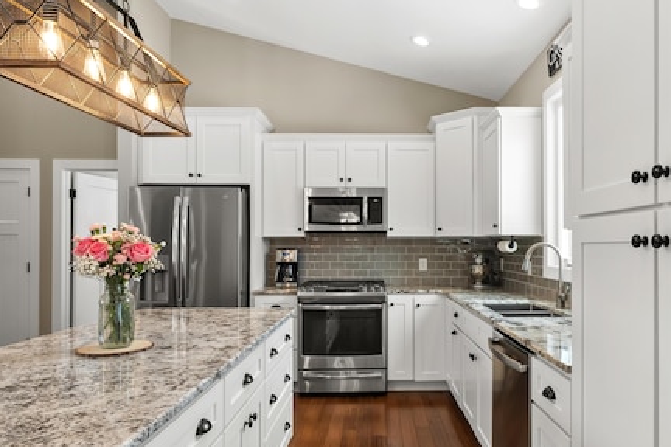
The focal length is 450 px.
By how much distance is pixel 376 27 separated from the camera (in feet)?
11.9

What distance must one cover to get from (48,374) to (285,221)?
2894 mm

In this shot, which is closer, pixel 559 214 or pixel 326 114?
pixel 559 214

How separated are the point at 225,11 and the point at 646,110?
4.03 meters

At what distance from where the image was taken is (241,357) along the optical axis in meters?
1.67

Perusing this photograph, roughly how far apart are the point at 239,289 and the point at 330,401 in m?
1.18

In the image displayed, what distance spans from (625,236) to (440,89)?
375 cm

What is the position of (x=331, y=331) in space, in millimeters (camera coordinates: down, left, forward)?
(910, 17, 3799)

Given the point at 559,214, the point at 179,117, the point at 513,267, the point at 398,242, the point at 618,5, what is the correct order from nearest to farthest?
the point at 618,5
the point at 179,117
the point at 559,214
the point at 513,267
the point at 398,242

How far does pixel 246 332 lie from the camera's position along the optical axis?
1.99 meters

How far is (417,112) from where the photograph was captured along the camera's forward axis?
449cm

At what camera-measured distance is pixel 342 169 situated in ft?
13.8

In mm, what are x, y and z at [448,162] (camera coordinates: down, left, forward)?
(-537, -1005, 3923)

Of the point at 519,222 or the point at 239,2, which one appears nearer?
the point at 519,222

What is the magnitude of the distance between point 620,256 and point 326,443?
241 centimetres

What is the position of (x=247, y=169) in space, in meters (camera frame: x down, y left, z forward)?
(-0.45, 0.73, 4.03)

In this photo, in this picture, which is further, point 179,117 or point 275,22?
point 275,22

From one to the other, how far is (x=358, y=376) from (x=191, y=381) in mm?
2686

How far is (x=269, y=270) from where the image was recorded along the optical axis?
4533mm

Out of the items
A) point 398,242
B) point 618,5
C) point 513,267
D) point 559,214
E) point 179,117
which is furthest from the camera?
point 398,242

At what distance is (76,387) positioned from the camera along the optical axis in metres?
1.29

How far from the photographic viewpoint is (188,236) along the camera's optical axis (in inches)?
152

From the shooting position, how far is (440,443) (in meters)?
2.78
